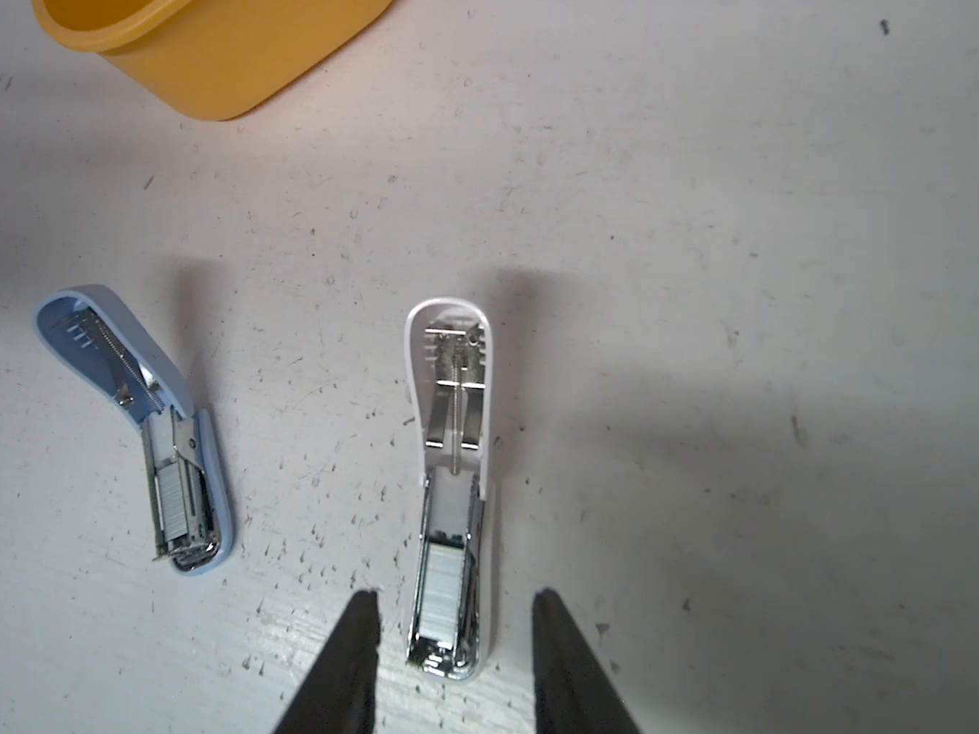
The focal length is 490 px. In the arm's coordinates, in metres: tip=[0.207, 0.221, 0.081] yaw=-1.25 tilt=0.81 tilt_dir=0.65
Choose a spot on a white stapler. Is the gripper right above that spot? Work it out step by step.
White stapler: at (453, 481)
Going straight down, the gripper lands at: (518, 563)
Offset right in the image ~ -0.016 m
Offset up in the image ~ 0.023 m
Image right, in the arm's axes = (cos(yaw), sin(yaw)) = (cos(-1.25), sin(-1.25)) = (0.315, -0.949)
Image up, in the arm's axes = (-sin(yaw), cos(yaw)) = (0.949, 0.315)
Move = offset right * image right + offset up * image up = -0.016 * (0.315, -0.949) + 0.023 * (0.949, 0.315) = (0.017, 0.022) m
Target = tip + move = (0.207, 0.221) + (0.017, 0.022) = (0.224, 0.243) m
Length of the move = sqrt(0.017**2 + 0.022**2) = 0.028 m
Lined up (within 0.02 m)? 0.028 >= 0.02, so no
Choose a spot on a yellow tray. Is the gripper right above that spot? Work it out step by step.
Yellow tray: at (243, 51)
Going straight down, the gripper lands at: (518, 563)
Offset right in the image ~ -0.099 m
Offset up in the image ~ 0.187 m
Image right, in the arm's axes = (cos(yaw), sin(yaw)) = (cos(-1.25), sin(-1.25)) = (0.315, -0.949)
Image up, in the arm's axes = (-sin(yaw), cos(yaw)) = (0.949, 0.315)
Move = offset right * image right + offset up * image up = -0.099 * (0.315, -0.949) + 0.187 * (0.949, 0.315) = (0.146, 0.153) m
Target = tip + move = (0.207, 0.221) + (0.146, 0.153) = (0.353, 0.374) m
Length of the move = sqrt(0.146**2 + 0.153**2) = 0.211 m
Lined up (within 0.02 m)? 0.211 >= 0.02, so no
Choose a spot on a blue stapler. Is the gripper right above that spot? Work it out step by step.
Blue stapler: at (160, 435)
Going straight down, the gripper lands at: (518, 563)
Offset right in the image ~ -0.136 m
Offset up in the image ~ 0.042 m
Image right, in the arm's axes = (cos(yaw), sin(yaw)) = (cos(-1.25), sin(-1.25)) = (0.315, -0.949)
Image up, in the arm's axes = (-sin(yaw), cos(yaw)) = (0.949, 0.315)
Move = offset right * image right + offset up * image up = -0.136 * (0.315, -0.949) + 0.042 * (0.949, 0.315) = (-0.003, 0.142) m
Target = tip + move = (0.207, 0.221) + (-0.003, 0.142) = (0.204, 0.363) m
Length of the move = sqrt((-0.003)**2 + 0.142**2) = 0.142 m
Lined up (within 0.02 m)? 0.142 >= 0.02, so no
